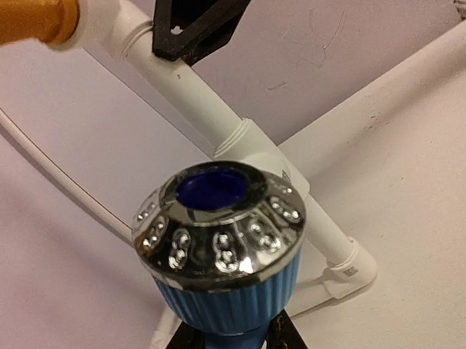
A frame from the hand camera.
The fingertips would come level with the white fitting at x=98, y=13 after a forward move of 6.9 cm.
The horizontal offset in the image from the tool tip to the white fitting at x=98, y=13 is 7.5 cm left.
